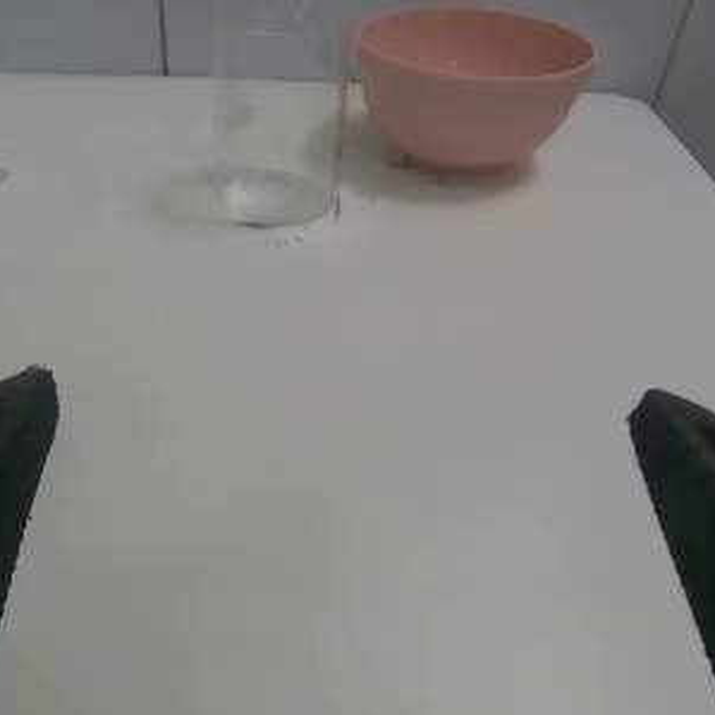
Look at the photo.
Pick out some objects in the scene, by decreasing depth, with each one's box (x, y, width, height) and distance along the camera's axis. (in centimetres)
1. pink bowl: [359, 7, 236, 163], 43.2 cm
2. clear glass beaker: [210, 0, 137, 227], 40.5 cm

